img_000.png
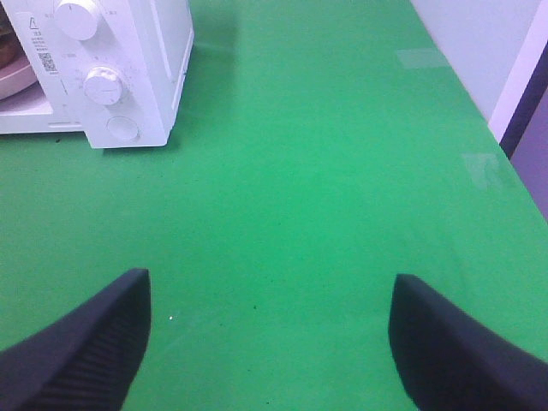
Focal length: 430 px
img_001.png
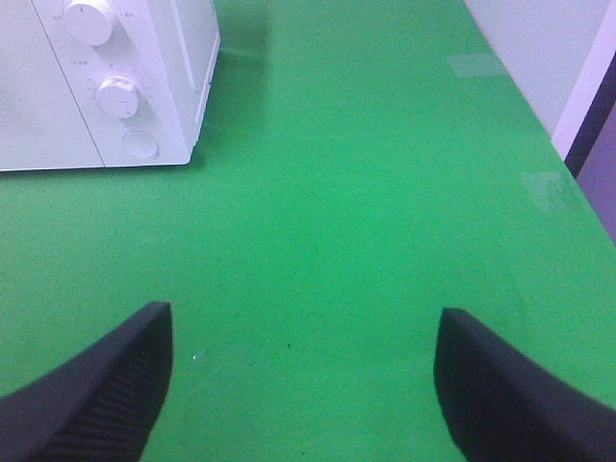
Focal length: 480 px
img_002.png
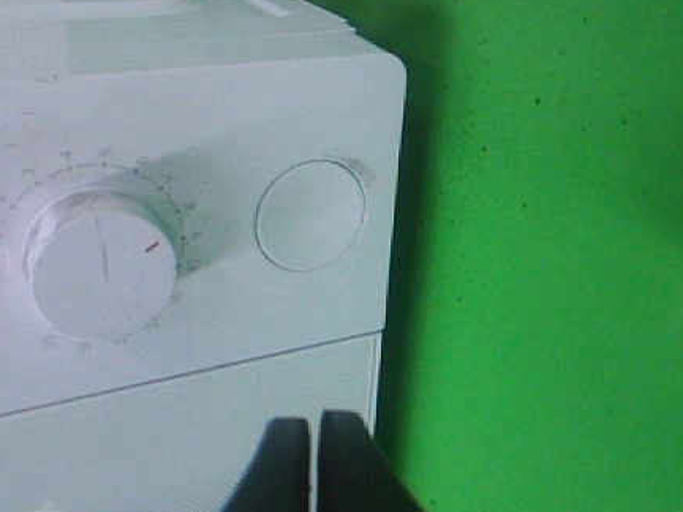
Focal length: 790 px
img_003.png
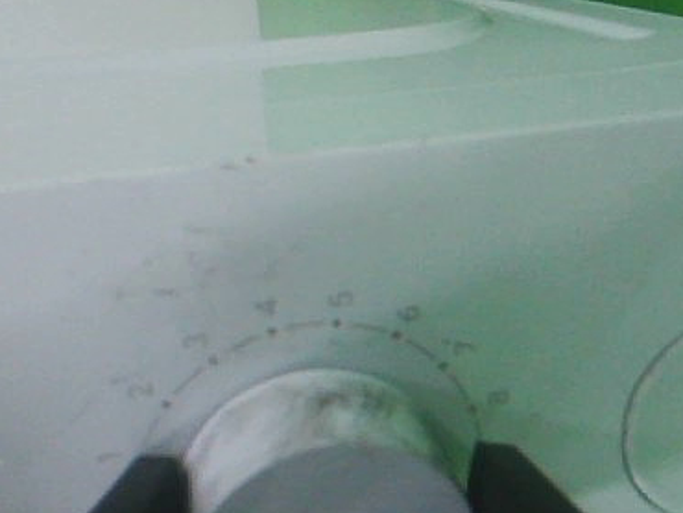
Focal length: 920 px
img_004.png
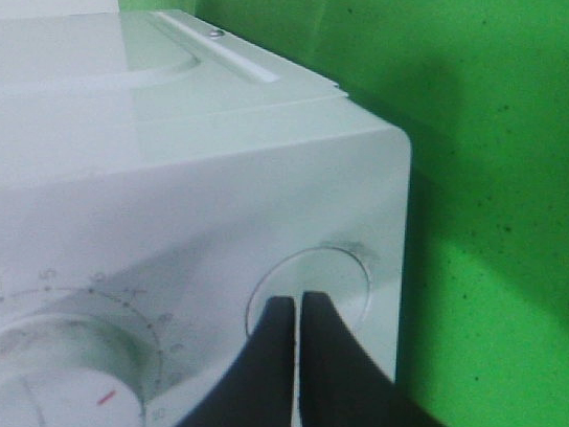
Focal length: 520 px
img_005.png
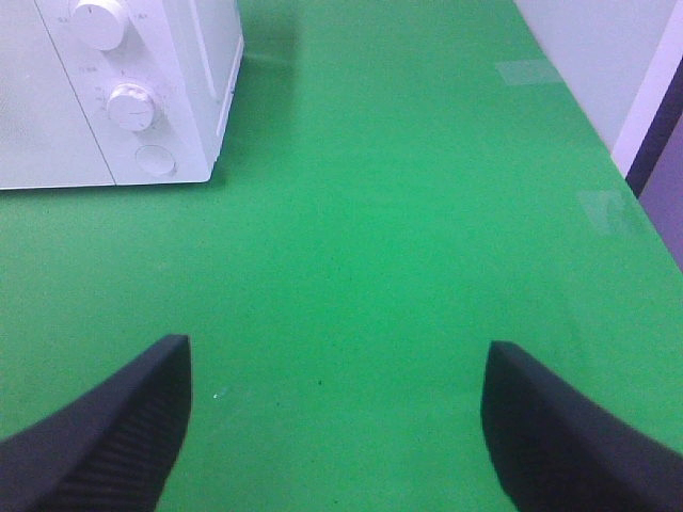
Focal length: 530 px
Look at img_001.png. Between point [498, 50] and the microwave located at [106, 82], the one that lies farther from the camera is point [498, 50].
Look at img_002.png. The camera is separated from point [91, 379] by 22.7 centimetres.
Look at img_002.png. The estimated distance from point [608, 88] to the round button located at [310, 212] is 8.7 centimetres.
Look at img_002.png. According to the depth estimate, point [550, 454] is 21.8 centimetres from the camera.
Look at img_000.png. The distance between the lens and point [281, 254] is 43.3 centimetres.
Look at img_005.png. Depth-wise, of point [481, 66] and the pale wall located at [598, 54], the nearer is the pale wall located at [598, 54].
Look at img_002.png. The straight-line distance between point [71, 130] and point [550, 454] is 15.1 centimetres.
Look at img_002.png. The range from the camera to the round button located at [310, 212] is 23.1 centimetres.
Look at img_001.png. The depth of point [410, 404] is 35.4 centimetres.
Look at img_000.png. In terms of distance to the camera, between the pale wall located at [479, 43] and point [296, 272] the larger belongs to the pale wall located at [479, 43].
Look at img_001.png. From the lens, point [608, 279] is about 42.1 centimetres away.
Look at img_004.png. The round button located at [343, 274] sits 13.6 centimetres from the camera.
